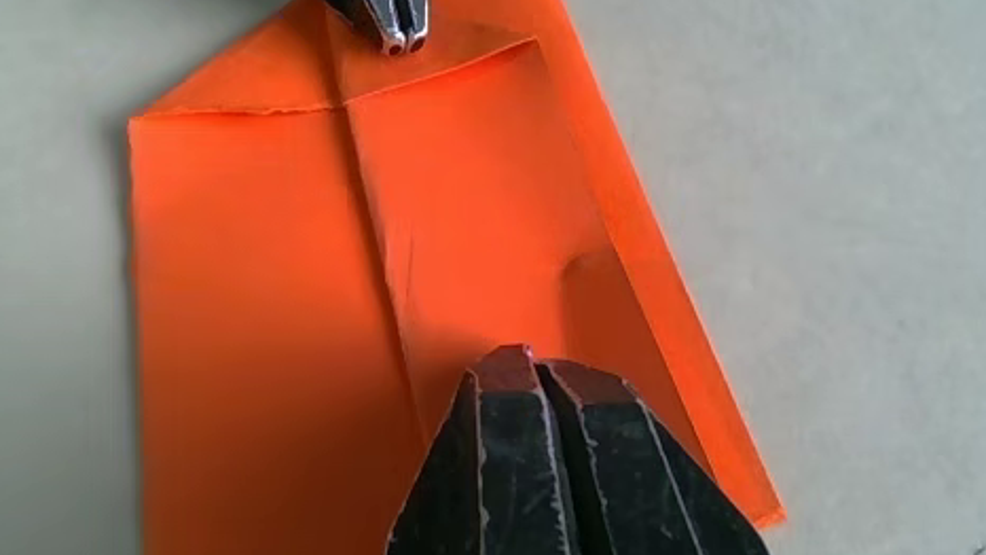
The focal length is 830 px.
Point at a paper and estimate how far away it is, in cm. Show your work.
Pixel: (362, 221)
Edge pixels: (140, 388), (633, 174)
Size in pixels = √((633 − 140)² + (388 − 174)²) = 537 px
Real size ≈ 7.3 cm
Distance from the camera = focal length × real size ÷ size in pixels = 830 × 7.3 ÷ 537 = 11.3 cm
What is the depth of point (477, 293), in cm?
11.2
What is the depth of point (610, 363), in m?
0.108
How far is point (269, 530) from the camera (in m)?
0.092
